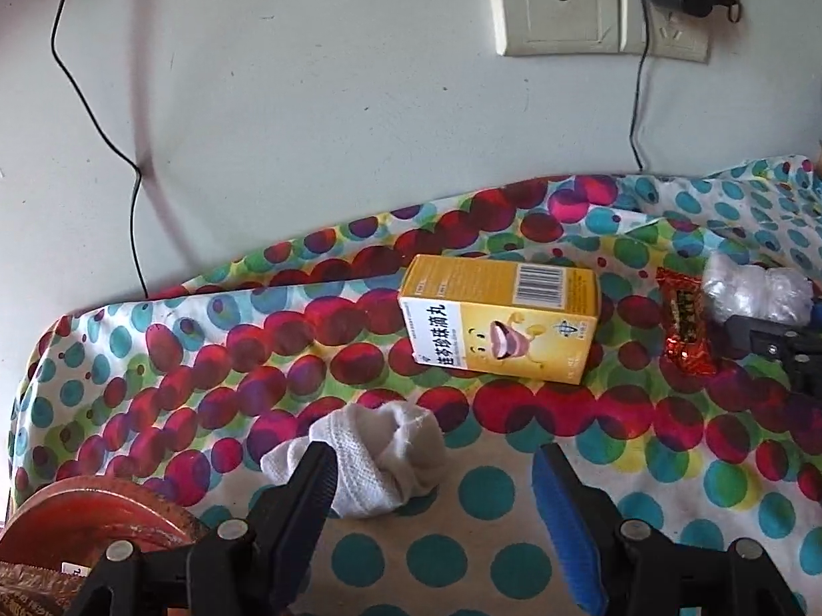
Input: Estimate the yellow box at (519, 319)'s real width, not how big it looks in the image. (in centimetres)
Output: About 5.6cm.
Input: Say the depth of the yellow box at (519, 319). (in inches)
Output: About 6.7in.
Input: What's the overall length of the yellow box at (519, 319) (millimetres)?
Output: About 86mm.
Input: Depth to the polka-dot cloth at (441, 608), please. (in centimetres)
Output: About 14.0cm.
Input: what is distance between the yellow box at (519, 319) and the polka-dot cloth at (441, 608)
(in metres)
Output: About 0.126m.
